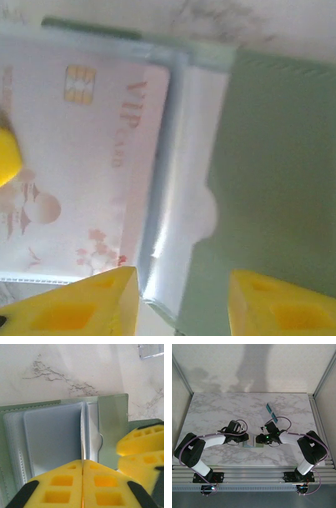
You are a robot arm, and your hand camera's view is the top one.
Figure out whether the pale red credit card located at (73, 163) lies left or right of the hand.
That's left.

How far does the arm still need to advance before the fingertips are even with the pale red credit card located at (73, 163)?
Around 0.030 meters to go.

